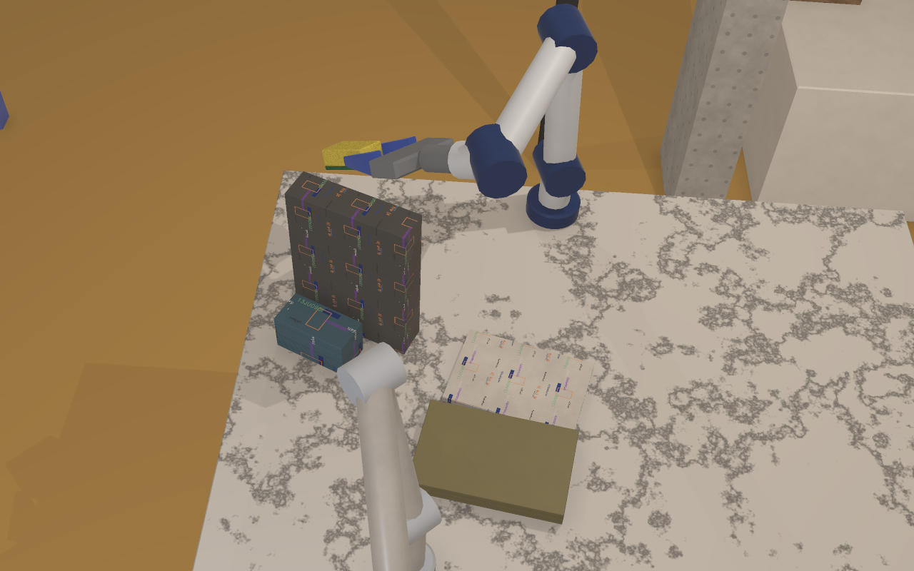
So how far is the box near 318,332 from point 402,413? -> 0.6 ft
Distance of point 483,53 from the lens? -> 11.2 ft
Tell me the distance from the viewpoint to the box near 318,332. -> 5.7 ft
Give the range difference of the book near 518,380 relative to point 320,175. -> -1.0 ft
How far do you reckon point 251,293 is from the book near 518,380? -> 3.8 ft
